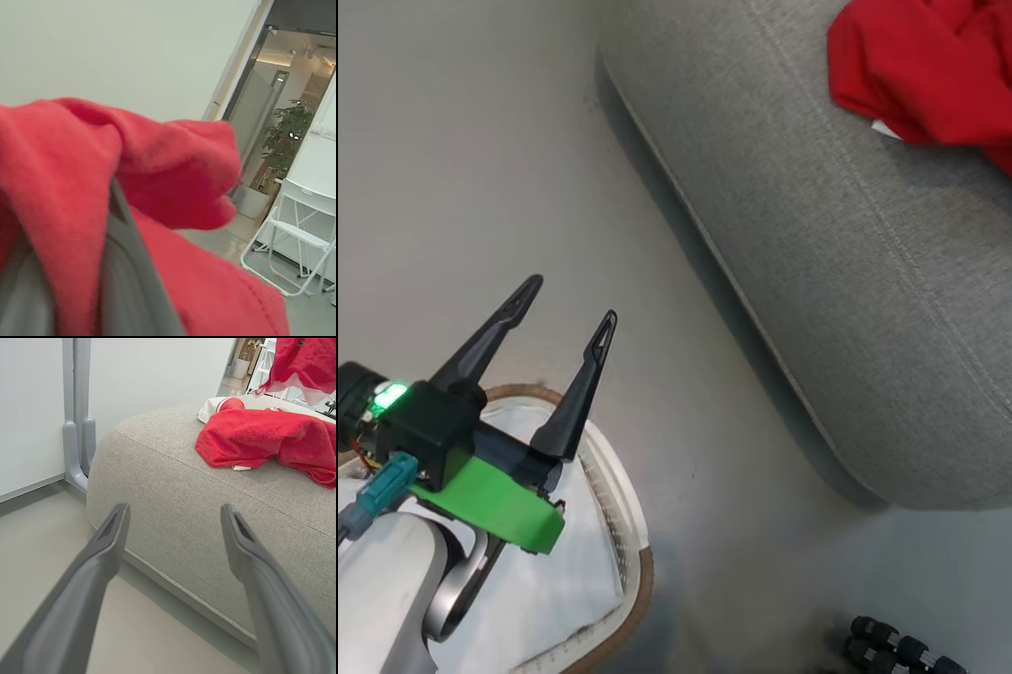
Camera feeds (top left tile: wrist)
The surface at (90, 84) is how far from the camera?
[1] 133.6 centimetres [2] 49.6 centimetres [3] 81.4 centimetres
3
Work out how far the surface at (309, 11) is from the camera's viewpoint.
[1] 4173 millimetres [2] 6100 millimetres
1
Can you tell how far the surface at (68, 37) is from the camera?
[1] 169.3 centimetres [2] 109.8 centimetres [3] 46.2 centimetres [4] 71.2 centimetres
4
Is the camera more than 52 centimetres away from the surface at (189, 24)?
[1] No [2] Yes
2
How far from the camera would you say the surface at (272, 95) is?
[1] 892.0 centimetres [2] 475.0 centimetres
2
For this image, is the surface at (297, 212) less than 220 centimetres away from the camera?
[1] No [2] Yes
1
